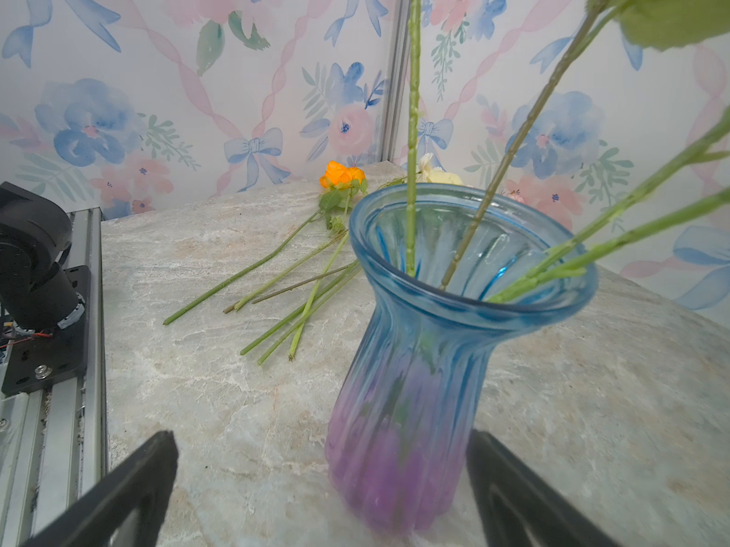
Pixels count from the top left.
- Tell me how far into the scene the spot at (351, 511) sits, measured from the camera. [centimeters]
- approx. 24.5 centimetres
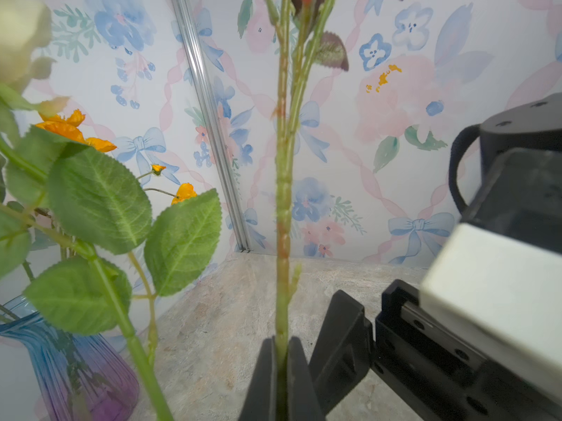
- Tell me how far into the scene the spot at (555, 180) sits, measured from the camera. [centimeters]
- approx. 5.3 centimetres
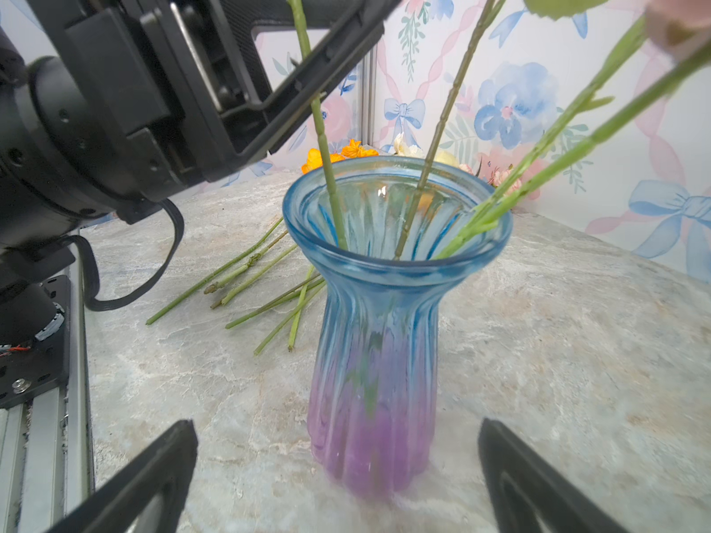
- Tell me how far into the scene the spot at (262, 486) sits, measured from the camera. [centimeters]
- approx. 24.2 centimetres
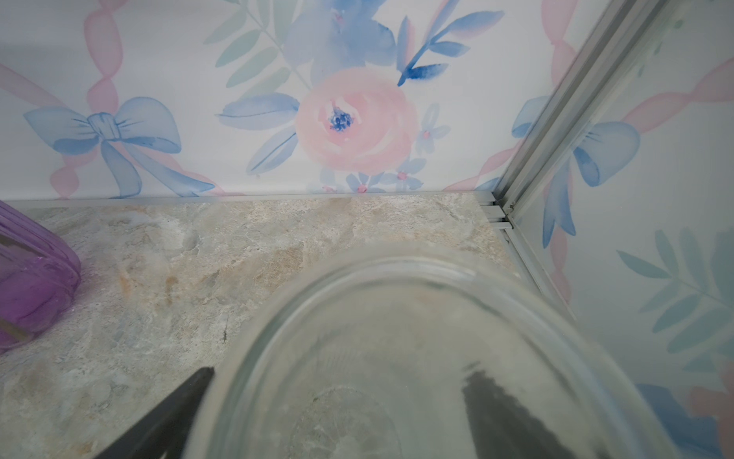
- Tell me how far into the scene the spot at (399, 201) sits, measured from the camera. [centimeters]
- approx. 35.7 centimetres
